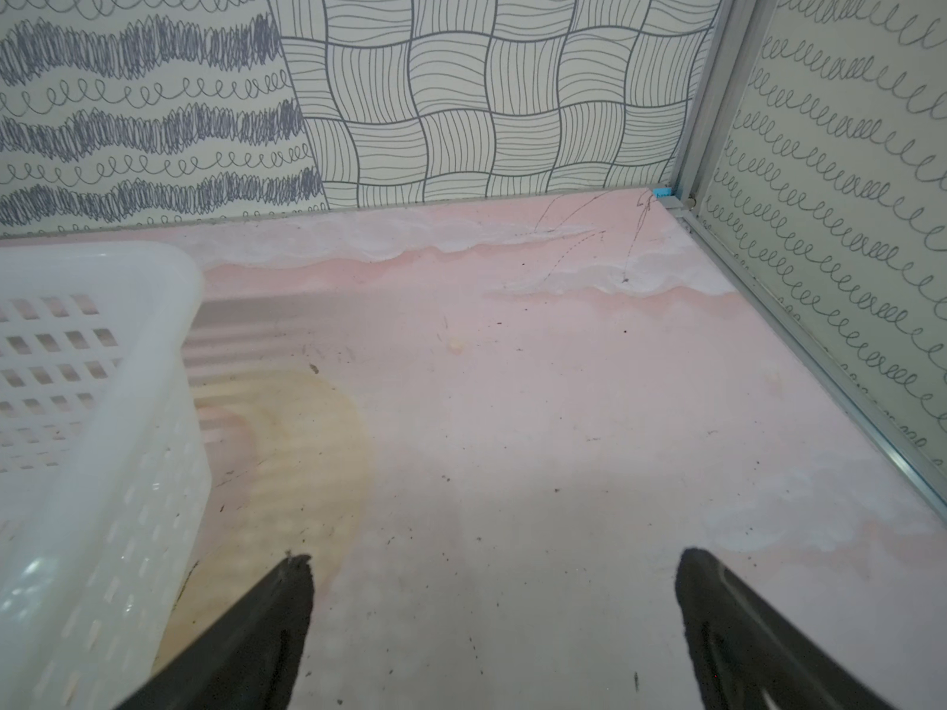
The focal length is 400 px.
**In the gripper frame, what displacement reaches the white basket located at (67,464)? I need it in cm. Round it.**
Left by 10 cm / up by 2 cm / forward by 1 cm

